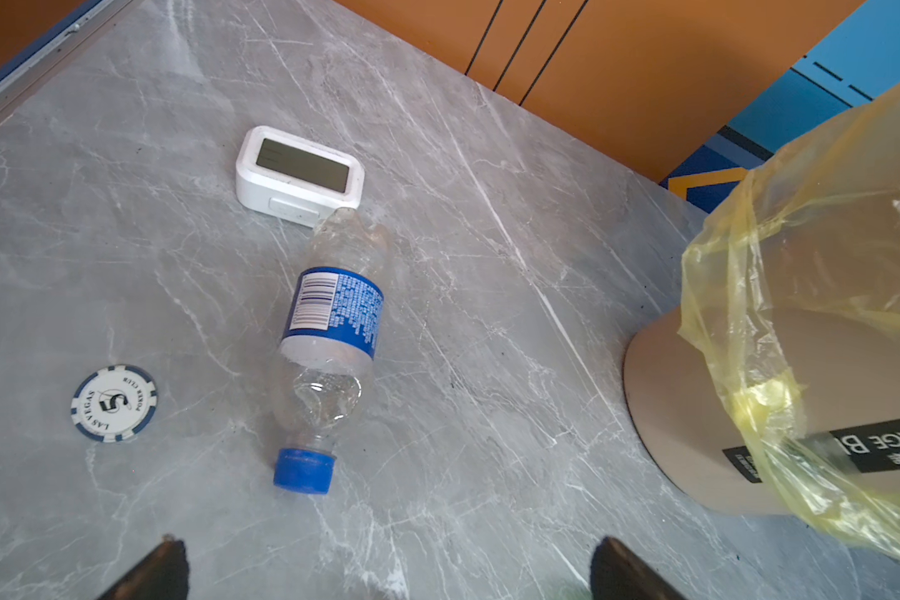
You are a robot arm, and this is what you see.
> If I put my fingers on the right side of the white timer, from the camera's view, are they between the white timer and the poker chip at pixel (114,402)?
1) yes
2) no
2)
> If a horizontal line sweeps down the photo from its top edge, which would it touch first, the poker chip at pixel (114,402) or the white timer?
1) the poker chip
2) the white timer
2)
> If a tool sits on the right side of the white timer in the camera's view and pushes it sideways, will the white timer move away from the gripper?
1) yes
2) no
1)
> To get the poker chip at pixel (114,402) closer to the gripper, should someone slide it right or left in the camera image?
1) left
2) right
2)
